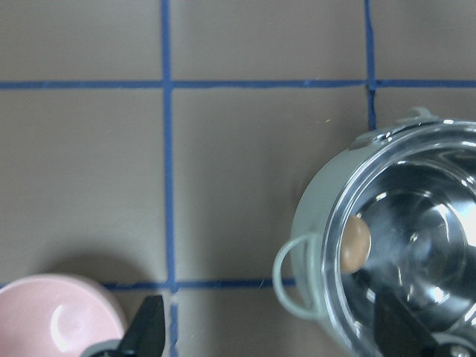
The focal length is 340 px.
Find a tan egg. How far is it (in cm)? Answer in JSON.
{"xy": [355, 242], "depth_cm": 33.3}
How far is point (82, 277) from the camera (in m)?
0.39
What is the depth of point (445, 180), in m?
0.36
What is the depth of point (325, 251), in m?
0.28
